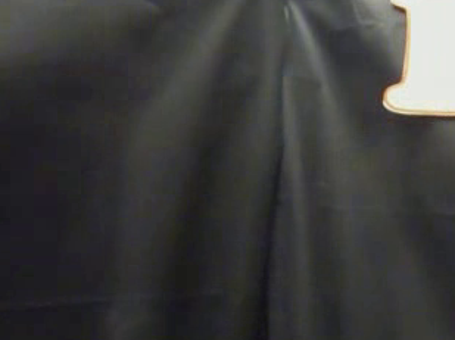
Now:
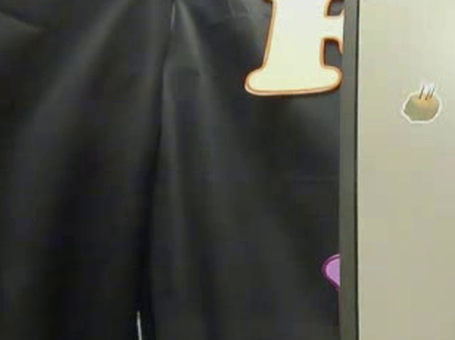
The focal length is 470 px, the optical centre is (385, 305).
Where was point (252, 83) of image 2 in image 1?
[390, 99]
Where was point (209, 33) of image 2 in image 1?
[331, 41]
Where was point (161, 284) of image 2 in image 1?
[280, 324]
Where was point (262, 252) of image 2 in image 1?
[399, 292]
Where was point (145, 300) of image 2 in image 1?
out of view
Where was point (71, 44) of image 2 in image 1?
[190, 32]
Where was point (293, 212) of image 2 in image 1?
[436, 249]
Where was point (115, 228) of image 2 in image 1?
[236, 257]
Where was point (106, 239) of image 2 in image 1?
[227, 269]
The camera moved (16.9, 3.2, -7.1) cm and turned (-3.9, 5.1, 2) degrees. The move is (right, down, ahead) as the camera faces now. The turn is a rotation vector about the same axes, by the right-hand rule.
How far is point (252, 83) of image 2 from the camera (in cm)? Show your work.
Match in image 1: (390, 99)
Lens distortion: too large to triangulate
Depth by eye ≈ 73.4 cm
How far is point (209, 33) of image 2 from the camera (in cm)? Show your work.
Match in image 1: (331, 41)
Lens distortion: too large to triangulate
Depth by eye ≈ 74.2 cm
